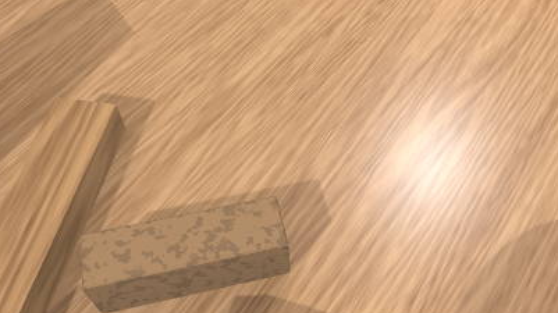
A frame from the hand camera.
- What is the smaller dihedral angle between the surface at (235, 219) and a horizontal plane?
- Approximately 0 degrees
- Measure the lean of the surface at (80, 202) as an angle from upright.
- Approximately 1 degree
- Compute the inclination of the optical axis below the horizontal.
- Approximately 53 degrees
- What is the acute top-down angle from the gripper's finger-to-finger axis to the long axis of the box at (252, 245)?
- Approximately 13 degrees
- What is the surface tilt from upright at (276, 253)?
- Approximately 2 degrees
